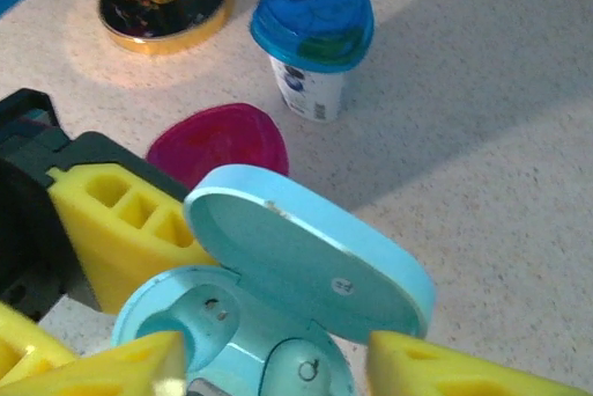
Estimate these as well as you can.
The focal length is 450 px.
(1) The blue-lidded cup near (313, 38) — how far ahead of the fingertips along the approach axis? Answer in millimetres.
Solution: The blue-lidded cup near (313, 38): 291 mm.
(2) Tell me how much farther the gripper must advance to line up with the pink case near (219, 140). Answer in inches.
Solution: 8.3 in ahead.
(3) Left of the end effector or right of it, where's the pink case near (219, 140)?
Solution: From what I can see, left.
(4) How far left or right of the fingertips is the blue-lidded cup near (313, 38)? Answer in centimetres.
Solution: 3.2 cm right to line up with the blue-lidded cup near (313, 38).
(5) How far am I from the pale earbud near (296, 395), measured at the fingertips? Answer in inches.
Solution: 0.5 in in a straight line.
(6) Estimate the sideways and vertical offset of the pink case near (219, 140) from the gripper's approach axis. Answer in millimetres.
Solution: The alignment correction needed for the pink case near (219, 140) in the gripper frame is 35 mm left and 33 mm down.
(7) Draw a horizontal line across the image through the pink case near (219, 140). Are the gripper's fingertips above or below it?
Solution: In the image, the gripper's fingertips are below the pink case near (219, 140).
